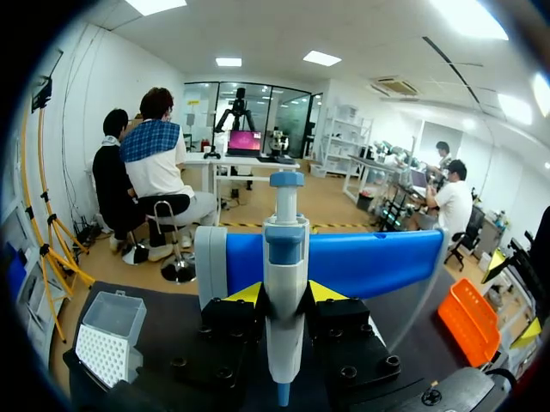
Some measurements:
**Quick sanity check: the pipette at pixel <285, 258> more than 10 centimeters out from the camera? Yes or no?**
No.

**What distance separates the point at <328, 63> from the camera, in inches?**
About 101.5 inches.

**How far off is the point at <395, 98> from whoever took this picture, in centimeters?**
It's about 332.2 centimeters away.

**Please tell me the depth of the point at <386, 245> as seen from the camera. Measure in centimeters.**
14.8 centimeters from the camera.

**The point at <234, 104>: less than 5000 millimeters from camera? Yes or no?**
Yes.

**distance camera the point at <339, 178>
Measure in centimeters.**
Roughly 441.7 centimeters from the viewpoint.

